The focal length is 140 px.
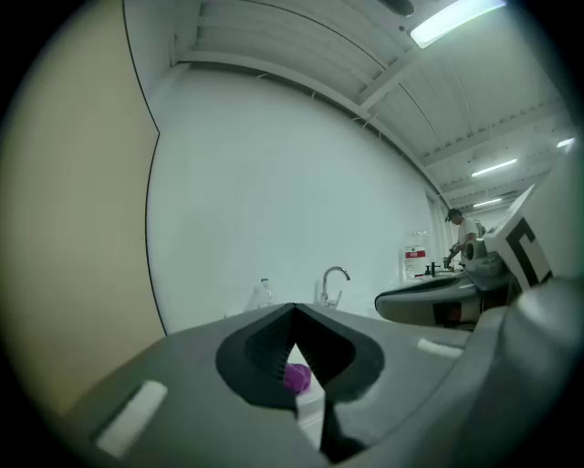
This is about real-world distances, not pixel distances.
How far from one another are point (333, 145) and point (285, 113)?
0.479m

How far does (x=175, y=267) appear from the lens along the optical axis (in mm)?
501

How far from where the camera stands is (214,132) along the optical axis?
2.147 ft

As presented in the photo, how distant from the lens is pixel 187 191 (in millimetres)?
567

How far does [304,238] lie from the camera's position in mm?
783

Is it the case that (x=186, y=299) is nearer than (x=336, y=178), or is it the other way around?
(x=186, y=299)

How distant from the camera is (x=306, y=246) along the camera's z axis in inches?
30.68

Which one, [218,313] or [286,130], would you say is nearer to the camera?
[218,313]

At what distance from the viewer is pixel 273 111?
0.851 meters

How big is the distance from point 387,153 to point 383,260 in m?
1.483

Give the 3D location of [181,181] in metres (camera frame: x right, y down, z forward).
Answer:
(-0.563, -0.268, 0.557)

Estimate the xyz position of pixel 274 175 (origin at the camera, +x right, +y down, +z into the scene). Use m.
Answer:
(-0.111, -0.350, 0.769)

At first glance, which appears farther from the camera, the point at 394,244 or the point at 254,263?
the point at 394,244

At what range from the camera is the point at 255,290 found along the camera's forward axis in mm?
634

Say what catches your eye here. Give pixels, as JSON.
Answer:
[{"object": "person", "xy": [465, 232]}, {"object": "cloth", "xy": [297, 377]}]

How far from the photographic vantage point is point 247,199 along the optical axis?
2.249 feet

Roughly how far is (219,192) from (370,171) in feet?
4.435

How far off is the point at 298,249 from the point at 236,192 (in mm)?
449
